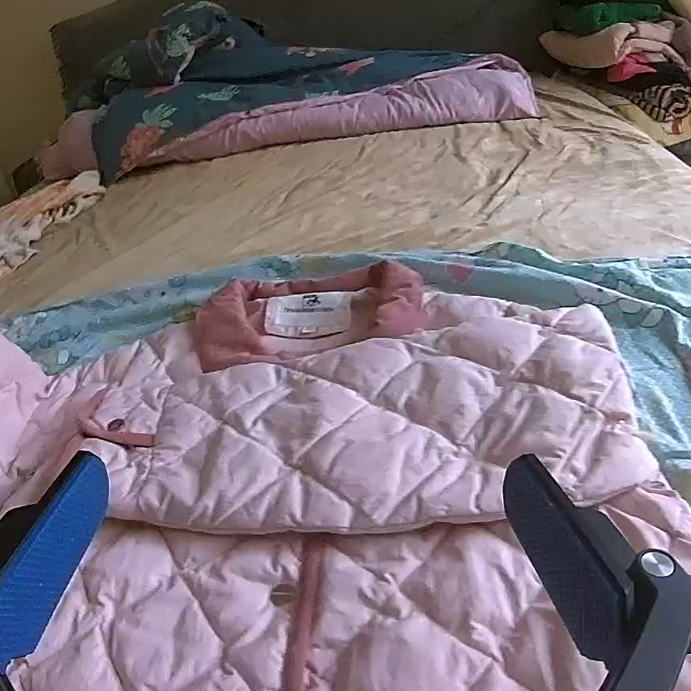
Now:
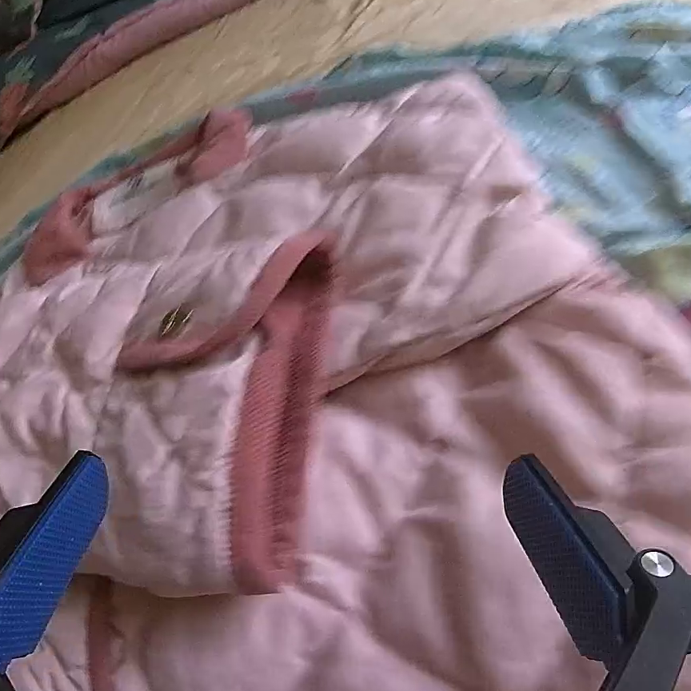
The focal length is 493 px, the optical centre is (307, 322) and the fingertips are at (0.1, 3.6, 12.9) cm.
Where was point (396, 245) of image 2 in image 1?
[549, 440]
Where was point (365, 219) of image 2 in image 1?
[530, 416]
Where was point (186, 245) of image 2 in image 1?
[384, 387]
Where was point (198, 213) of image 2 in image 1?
[396, 363]
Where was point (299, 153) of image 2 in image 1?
[482, 346]
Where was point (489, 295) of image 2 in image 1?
[598, 485]
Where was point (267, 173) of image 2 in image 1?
[456, 354]
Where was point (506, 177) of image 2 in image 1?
[620, 406]
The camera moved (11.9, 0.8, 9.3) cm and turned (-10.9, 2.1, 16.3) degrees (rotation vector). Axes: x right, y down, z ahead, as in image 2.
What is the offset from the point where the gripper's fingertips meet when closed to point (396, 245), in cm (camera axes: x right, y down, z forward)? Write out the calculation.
In image 1: (549, 440)
Lens distortion: too large to triangulate
Depth by eye ≈ 21.1 cm
Right of the camera = (x − centre x) × depth ÷ focal length = (396 − 307) × 21.1 ÷ 493 = 3.8 cm
Down from the camera = (y − centre y) × depth ÷ focal length = (245 − 322) × 21.1 ÷ 493 = -3.3 cm
From the fingertips = (right, down, depth) − fingertips = (3.8, -3.3, 21.1) − (0.1, 3.6, 12.9) = (3.7, -6.9, 8.2) cm
Between the fingers? no
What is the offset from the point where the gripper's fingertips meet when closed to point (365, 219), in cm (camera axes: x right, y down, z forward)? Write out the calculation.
In image 1: (530, 416)
Lens distortion: too large to triangulate
Depth by eye ≈ 22.8 cm
Right of the camera ≈ 2.8 cm
Down from the camera ≈ -4.9 cm
From the fingertips = (right, down, depth) − fingertips = (2.8, -4.9, 22.8) − (0.1, 3.6, 12.9) = (2.7, -8.5, 9.9) cm
Between the fingers? no
